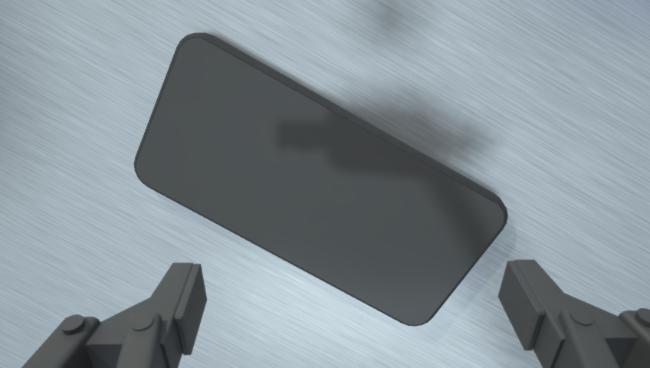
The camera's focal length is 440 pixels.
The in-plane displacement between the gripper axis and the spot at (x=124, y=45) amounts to 9.3 centimeters left and 4.0 centimeters up.
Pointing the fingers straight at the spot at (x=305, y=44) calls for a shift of 1.4 centimeters left and 4.3 centimeters up.
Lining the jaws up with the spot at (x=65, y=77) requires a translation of 12.3 centimeters left and 2.6 centimeters up.
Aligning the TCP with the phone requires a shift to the left.
